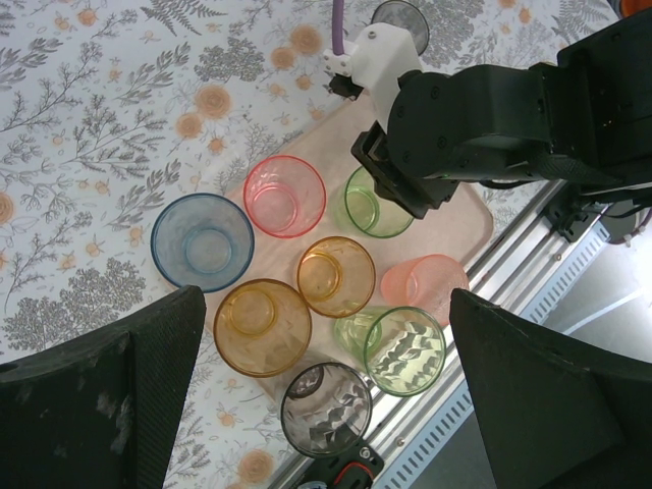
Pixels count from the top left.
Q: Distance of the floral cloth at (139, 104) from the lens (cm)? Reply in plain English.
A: Looks like 45.7 cm.
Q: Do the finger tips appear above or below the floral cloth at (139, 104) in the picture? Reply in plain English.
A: In the picture, the finger tips are below the floral cloth at (139, 104).
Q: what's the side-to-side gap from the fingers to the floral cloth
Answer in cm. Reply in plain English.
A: Approximately 21.7 cm left.
